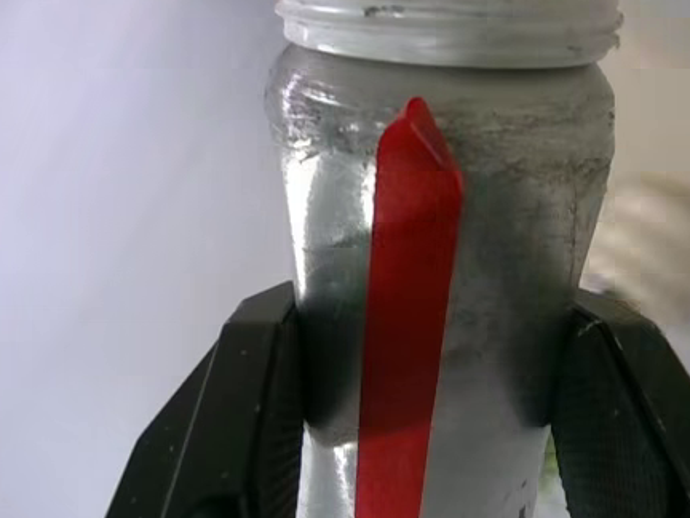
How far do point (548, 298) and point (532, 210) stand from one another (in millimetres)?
13

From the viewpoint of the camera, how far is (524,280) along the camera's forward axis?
7.3 centimetres

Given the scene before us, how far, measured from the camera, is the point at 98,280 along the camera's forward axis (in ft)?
2.71

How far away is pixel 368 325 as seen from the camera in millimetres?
76

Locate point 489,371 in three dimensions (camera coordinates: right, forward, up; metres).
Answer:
(0.018, 0.077, -0.014)

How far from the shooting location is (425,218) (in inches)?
2.69

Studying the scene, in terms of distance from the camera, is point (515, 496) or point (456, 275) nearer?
point (456, 275)

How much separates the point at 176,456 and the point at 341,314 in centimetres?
2.5

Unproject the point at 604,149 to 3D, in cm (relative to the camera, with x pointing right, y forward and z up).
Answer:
(3.1, 7.4, 1.3)

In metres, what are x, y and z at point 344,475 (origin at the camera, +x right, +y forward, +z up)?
(0.000, 0.090, -0.031)

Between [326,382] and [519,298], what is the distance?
0.092ft

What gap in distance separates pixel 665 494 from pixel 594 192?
35 mm

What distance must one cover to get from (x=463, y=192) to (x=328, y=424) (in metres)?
0.04

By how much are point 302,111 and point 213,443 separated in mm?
37

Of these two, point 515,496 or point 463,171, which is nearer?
point 463,171

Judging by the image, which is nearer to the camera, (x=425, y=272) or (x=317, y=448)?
(x=425, y=272)

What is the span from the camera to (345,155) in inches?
2.74

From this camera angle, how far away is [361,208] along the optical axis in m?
0.07

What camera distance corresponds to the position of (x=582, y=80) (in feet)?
0.23

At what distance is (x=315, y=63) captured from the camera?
2.85 inches

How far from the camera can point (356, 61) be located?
70 millimetres
